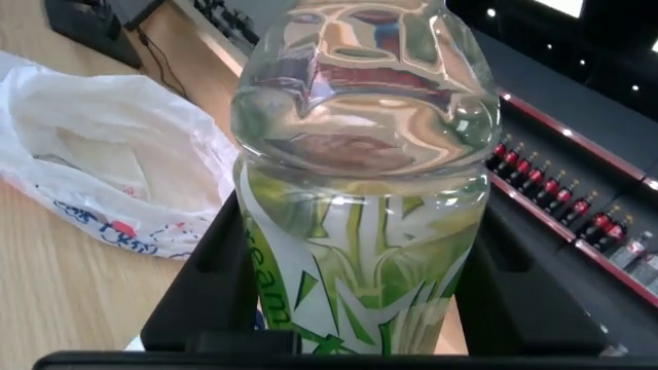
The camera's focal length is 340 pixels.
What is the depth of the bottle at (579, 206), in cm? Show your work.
Physical size ≈ 21.5 cm
Endpoints: (562, 224), (595, 191)
Apparent size = √((595 − 562)² + (224 − 191)²) = 47 px
Depth = focal length × physical size / apparent size = 340 × 21.5 / 47 = 155.5 cm
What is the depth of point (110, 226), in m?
0.31
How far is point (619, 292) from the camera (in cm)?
156.1
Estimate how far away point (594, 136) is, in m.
1.71
